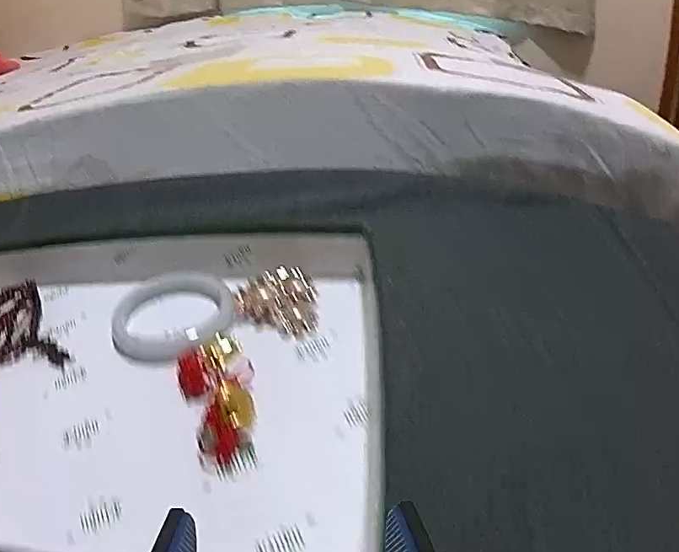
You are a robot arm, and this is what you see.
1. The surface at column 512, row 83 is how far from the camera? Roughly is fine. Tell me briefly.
I'd say 21 inches.
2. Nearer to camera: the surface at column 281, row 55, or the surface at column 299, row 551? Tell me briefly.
The nearer one is the surface at column 299, row 551.
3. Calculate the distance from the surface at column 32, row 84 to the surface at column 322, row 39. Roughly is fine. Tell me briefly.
About 23 inches apart.
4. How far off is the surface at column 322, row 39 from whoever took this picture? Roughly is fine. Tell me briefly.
The surface at column 322, row 39 sits about 35 inches away.
